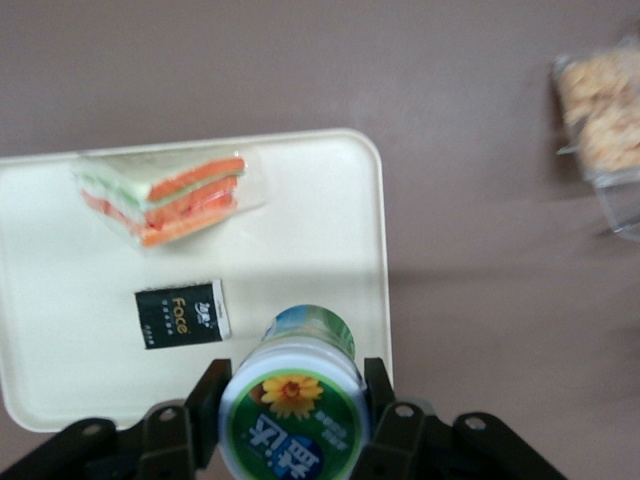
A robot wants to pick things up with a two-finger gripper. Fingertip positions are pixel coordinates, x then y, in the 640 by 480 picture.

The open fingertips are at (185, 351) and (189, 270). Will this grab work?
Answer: Yes

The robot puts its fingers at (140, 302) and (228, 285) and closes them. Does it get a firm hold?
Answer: Yes

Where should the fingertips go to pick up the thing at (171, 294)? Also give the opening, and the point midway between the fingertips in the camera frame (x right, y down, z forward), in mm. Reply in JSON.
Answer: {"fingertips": [[180, 271], [194, 349]], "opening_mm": 76, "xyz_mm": [-128, 66, 360]}

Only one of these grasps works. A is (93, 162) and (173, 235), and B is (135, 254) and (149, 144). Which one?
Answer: B

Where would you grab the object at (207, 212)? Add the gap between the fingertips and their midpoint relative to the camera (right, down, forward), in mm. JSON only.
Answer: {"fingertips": [[125, 250], [142, 145]], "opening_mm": 80, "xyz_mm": [-143, -31, 287]}

